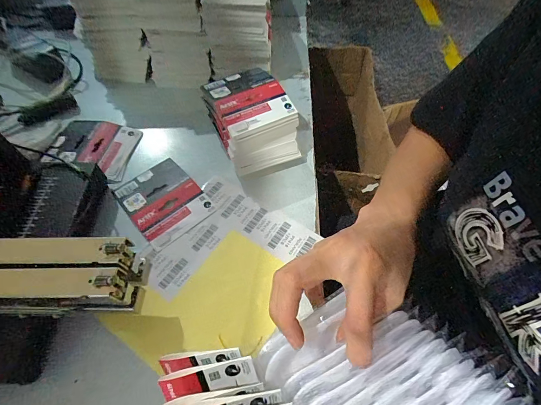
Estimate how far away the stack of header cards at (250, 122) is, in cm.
46.0
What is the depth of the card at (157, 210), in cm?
42.8
